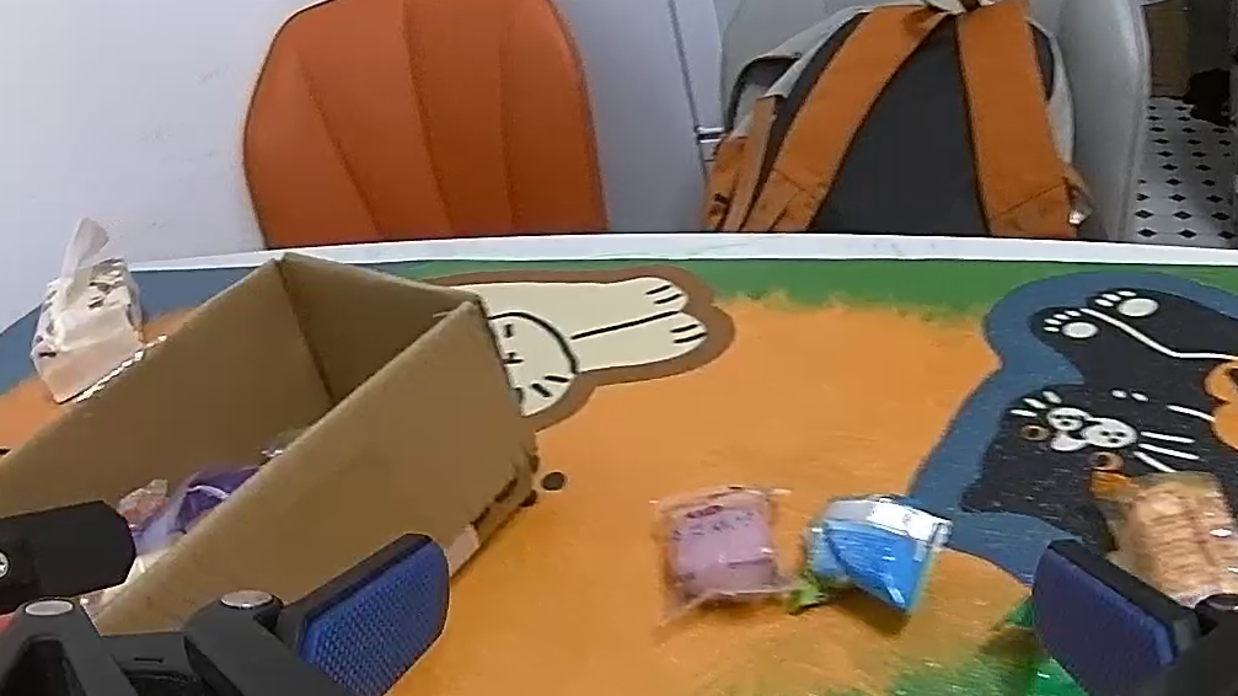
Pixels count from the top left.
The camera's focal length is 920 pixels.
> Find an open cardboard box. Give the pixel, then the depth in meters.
(414, 424), 0.324 m
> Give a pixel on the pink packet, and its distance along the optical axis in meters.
(718, 541), 0.327 m
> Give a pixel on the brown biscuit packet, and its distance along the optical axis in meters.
(1183, 535), 0.283 m
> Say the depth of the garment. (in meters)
Not in frame
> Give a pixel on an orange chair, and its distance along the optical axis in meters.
(427, 105), 1.157 m
